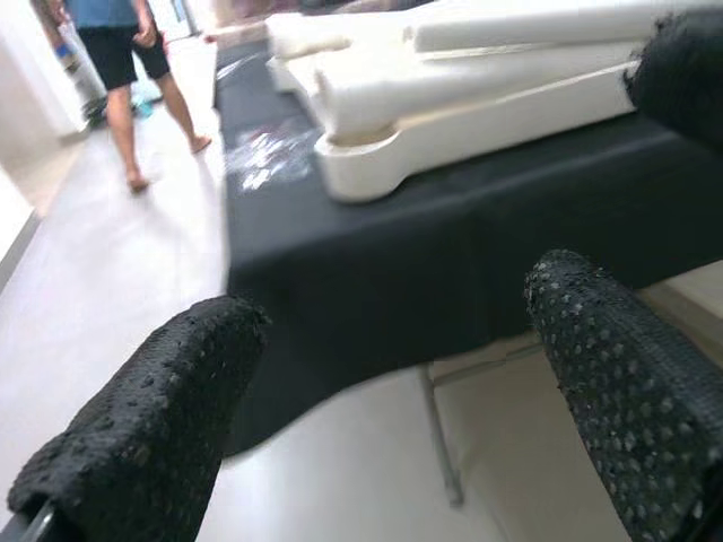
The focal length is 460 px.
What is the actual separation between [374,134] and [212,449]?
23.1cm

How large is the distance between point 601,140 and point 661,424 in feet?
0.971

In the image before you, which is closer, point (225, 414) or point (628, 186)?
point (225, 414)

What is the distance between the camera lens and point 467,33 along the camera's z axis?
0.884 feet

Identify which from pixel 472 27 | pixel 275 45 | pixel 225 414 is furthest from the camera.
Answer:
pixel 275 45

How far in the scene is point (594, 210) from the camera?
0.923 feet

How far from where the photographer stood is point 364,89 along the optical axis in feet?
0.879

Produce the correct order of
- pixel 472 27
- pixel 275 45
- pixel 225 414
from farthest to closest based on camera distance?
pixel 275 45
pixel 472 27
pixel 225 414

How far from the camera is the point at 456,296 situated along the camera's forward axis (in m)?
0.280

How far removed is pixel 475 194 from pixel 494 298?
6.6 cm

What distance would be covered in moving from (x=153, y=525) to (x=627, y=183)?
305 mm

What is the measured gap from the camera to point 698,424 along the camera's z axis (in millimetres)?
56

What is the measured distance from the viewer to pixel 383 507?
82.8cm

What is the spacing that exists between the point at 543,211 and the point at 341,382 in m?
0.161

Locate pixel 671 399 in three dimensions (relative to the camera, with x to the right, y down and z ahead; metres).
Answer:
(0.039, 0.017, 0.059)

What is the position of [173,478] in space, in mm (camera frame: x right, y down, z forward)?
(-26, 29, 62)

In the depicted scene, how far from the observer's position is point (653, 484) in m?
0.062

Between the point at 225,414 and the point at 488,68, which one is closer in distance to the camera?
the point at 225,414

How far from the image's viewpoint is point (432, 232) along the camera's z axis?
0.885 feet

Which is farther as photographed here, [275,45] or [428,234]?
[275,45]

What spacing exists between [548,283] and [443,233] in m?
0.180

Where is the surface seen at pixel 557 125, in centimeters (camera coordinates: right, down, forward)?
(12.7, -9.6, 30.5)

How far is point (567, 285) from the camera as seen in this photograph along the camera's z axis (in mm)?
86
